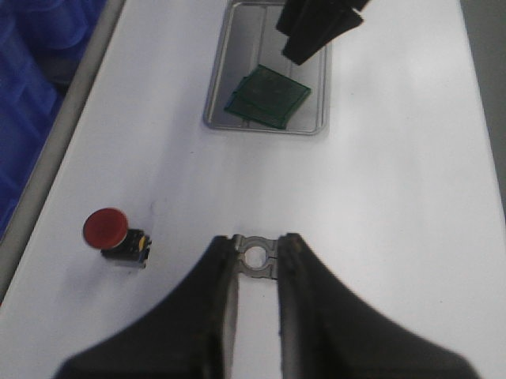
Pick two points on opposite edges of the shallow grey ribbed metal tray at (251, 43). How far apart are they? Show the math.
Real size ≈ 15.0 cm
Edge pixels: (215, 62), (330, 69)
Apparent size = √((330 − 215)² + (69 − 62)²) = 115 px
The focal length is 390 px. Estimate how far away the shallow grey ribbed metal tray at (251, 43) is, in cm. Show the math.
Depth = focal length × real size ÷ apparent size = 390 × 15.0 ÷ 115 = 50.9 cm
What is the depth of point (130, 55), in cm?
54.0
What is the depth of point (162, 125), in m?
0.477
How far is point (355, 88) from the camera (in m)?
0.483
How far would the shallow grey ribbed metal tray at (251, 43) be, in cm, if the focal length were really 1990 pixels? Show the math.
Depth = focal length × real size ÷ apparent size = 1990 × 15.0 ÷ 115 = 259.6 cm
